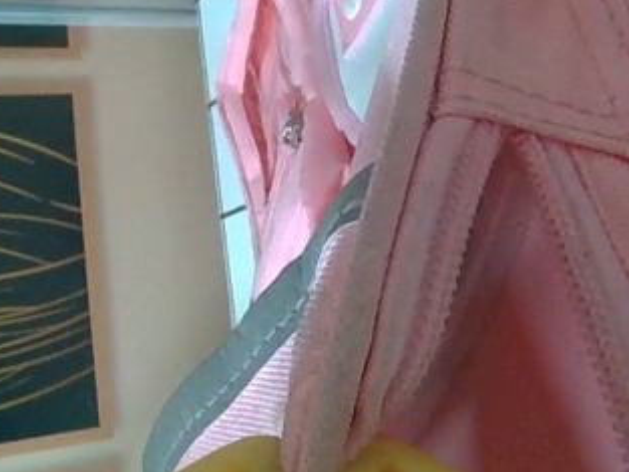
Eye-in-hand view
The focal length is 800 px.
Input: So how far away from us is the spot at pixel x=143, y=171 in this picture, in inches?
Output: Roughly 29.5 inches from the viewpoint.
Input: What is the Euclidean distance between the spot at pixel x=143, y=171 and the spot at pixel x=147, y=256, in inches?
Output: About 3.2 inches apart.
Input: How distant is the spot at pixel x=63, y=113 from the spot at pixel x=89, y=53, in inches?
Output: Roughly 2.6 inches.
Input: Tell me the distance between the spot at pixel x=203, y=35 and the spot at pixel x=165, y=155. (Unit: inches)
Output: About 4.9 inches, straight-line.
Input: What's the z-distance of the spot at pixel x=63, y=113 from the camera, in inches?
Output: The camera is 28.6 inches from the spot at pixel x=63, y=113.
